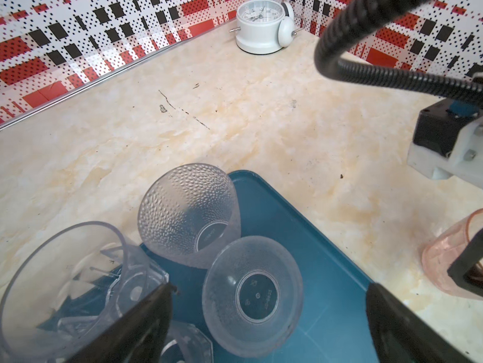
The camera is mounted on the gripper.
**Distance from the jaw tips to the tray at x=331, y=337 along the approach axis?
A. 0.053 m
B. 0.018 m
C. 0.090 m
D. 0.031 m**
A

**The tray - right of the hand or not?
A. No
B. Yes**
B

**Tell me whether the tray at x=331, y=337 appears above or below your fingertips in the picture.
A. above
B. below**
B

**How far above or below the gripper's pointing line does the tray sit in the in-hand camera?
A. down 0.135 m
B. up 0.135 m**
A

